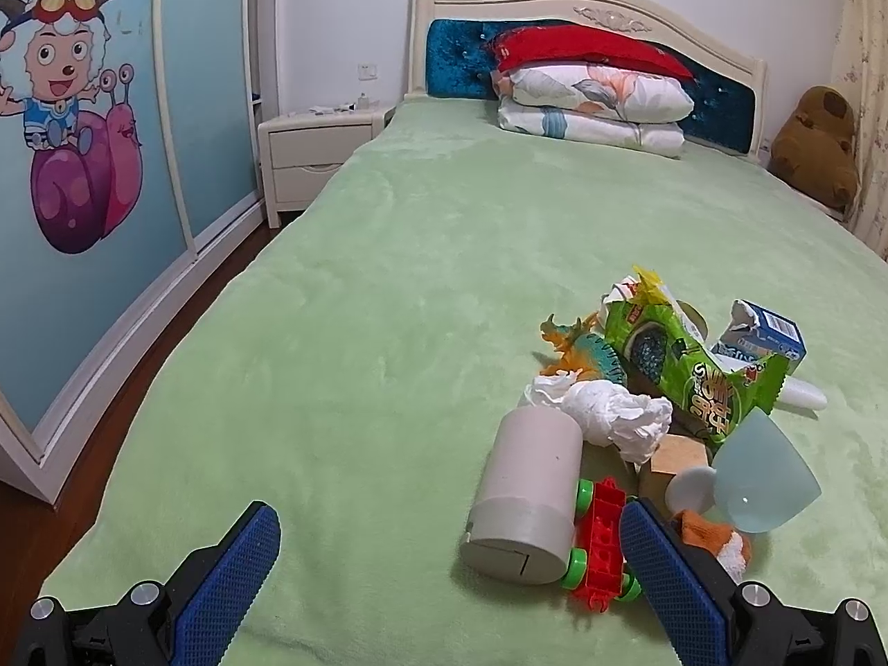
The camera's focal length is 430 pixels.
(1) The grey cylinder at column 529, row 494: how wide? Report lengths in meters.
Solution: 0.046 m.
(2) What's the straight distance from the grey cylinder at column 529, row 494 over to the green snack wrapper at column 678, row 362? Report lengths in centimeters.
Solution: 12.4 cm.
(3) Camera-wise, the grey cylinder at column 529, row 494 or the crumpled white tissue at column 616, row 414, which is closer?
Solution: The grey cylinder.
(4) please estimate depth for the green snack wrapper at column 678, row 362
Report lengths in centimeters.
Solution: 22.5 cm.
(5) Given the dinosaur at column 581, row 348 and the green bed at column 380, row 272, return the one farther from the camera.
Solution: The green bed.
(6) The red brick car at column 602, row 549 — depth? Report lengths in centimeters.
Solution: 19.0 cm.
